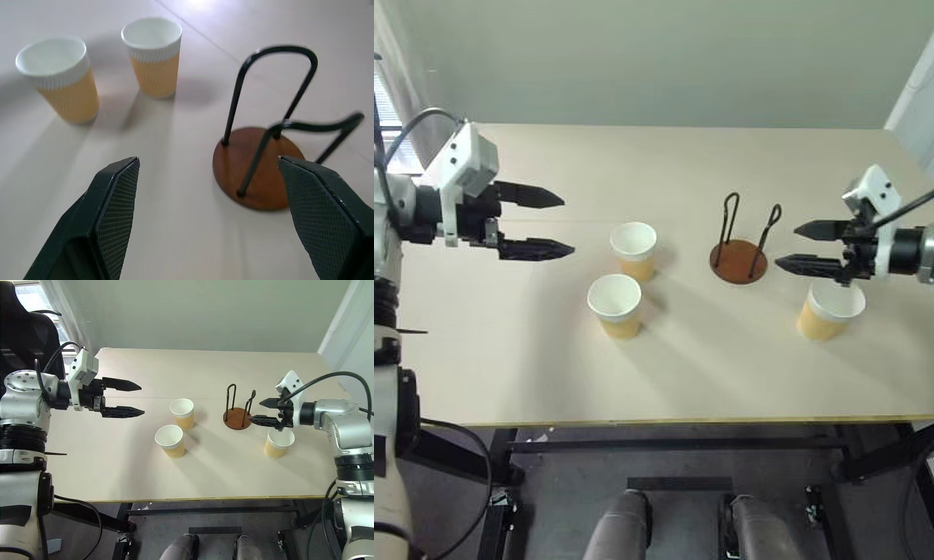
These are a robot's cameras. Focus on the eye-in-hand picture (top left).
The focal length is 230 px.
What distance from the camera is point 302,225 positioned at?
0.083m

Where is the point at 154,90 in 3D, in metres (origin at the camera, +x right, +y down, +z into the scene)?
(-0.040, -0.067, 0.317)

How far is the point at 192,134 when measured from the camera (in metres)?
0.293

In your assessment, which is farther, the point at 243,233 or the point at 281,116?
the point at 281,116

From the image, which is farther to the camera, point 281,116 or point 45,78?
point 281,116

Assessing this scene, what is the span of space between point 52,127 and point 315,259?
317 millimetres

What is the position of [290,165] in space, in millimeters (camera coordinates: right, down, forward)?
(44, 11, 95)

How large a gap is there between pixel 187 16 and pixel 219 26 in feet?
0.248

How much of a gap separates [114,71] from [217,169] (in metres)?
0.230

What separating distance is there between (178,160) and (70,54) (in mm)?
186

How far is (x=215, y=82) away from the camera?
1.149 feet

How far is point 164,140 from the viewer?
0.944ft

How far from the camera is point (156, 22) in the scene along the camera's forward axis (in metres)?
0.299

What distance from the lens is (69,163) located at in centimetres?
27.0

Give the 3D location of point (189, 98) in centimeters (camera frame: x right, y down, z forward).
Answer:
(0.9, -5.8, 33.0)

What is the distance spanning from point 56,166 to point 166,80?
172mm

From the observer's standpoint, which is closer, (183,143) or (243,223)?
(243,223)

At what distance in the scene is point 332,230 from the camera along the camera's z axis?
0.066 meters

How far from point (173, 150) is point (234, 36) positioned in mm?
274

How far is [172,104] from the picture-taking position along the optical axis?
1.065 feet

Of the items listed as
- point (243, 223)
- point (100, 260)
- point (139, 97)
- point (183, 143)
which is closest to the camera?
point (100, 260)

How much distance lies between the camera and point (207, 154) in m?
0.276

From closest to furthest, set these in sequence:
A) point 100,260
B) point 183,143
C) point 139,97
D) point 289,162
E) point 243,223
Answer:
point 100,260 → point 289,162 → point 243,223 → point 183,143 → point 139,97
